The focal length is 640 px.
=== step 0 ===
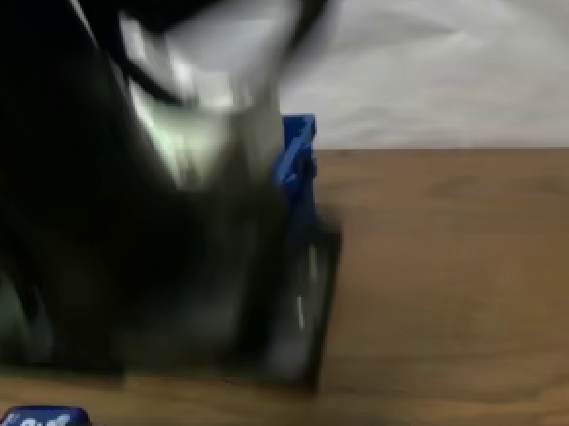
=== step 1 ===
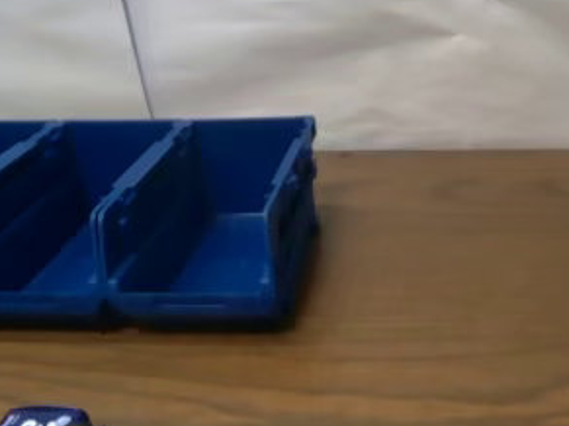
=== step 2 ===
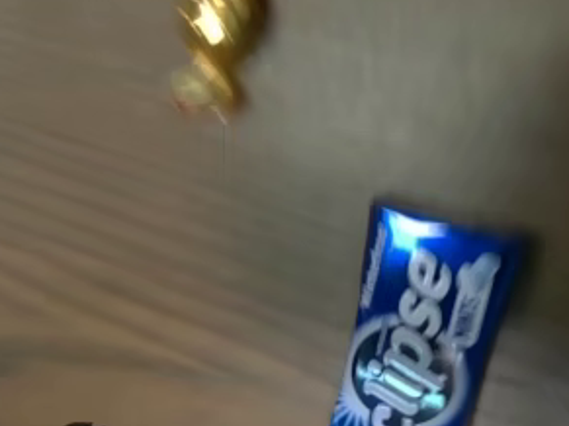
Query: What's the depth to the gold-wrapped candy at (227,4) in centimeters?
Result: 18.0
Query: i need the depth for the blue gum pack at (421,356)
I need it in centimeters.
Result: 15.8
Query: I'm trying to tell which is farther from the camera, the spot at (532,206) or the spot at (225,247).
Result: spot at (225,247)
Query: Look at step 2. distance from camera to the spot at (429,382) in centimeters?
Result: 15.8
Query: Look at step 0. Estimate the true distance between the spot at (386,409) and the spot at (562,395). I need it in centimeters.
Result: 9.3
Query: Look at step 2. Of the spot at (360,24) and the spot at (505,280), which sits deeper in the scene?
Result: spot at (360,24)
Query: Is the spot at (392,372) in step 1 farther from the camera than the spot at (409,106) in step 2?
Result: yes
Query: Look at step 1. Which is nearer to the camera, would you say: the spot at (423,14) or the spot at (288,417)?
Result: spot at (288,417)
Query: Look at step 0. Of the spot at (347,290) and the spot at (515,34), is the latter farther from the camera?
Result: yes
